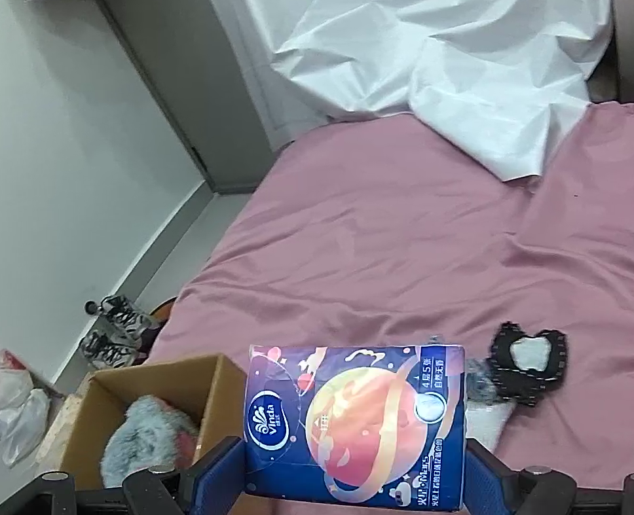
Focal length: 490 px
Q: Where along the depth axis is point (551, 289), counting from the camera? In centimeters, please. Tell me briefly.
A: 34.7 cm from the camera.
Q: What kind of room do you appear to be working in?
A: A bedroom
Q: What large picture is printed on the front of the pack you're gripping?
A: A ringed planet
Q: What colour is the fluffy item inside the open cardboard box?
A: Mostly grey-blue
Q: From where this photo was taken, how far away is point (34, 50)? In centimeters, please. Tell me briefly.
A: 115.0 cm, roughly.
Q: Find the depth of the dark blue tissue pack @ (357, 421). In centimeters, please. Tell me briefly.
A: Maybe 12.2 cm.
Q: i need the depth for point (525, 213)
In centimeters, please. Tell me briefly.
A: Close to 42.0 cm.
